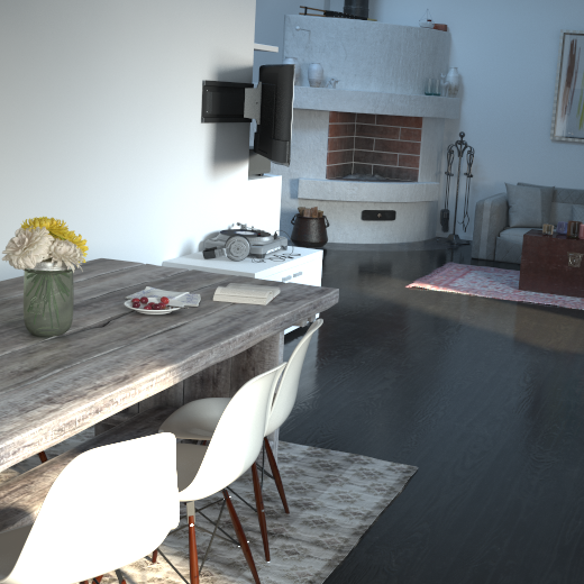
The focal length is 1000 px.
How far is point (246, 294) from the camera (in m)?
3.834
